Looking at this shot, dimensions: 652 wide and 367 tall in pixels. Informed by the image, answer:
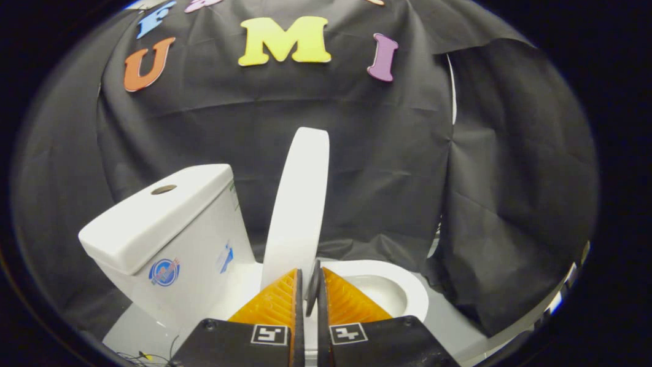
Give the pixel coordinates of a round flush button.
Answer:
(164,189)

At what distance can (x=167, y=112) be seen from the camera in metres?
0.636

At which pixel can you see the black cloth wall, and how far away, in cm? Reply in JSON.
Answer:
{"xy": [341, 153], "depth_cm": 97.6}

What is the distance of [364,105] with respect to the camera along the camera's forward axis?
87.5 cm

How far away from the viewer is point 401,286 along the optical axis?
0.457 meters

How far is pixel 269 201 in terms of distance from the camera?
102.8 centimetres

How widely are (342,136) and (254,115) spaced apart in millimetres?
428

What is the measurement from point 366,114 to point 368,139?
0.474 feet

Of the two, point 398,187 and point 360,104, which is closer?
point 360,104

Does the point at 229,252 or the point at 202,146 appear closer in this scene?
the point at 229,252

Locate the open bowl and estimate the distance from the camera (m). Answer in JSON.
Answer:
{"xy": [385, 289], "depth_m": 0.500}

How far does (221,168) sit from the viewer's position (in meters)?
0.400

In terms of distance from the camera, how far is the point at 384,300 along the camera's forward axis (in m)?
0.490

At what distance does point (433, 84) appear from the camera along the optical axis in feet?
2.563

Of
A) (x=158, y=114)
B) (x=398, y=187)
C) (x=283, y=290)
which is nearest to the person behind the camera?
(x=283, y=290)

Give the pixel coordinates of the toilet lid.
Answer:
(296, 208)

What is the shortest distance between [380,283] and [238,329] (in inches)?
22.29

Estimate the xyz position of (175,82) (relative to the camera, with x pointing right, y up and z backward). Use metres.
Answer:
(-0.668, 0.553, -0.579)

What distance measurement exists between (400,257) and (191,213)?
4.249 feet

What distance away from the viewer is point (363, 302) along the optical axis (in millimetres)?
88

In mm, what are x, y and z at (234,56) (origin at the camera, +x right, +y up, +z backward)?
(-380, 654, -615)
